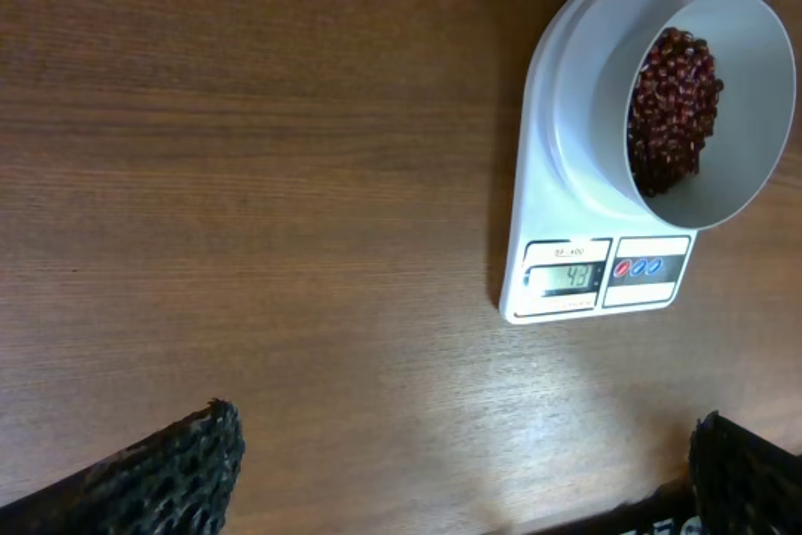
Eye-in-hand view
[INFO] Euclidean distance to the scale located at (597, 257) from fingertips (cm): 25.4
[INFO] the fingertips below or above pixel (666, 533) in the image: above
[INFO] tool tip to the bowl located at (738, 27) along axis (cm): 22.0
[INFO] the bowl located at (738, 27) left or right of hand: right
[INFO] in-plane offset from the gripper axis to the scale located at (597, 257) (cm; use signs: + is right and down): 8.5, 6.7
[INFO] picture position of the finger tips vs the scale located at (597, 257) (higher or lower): lower
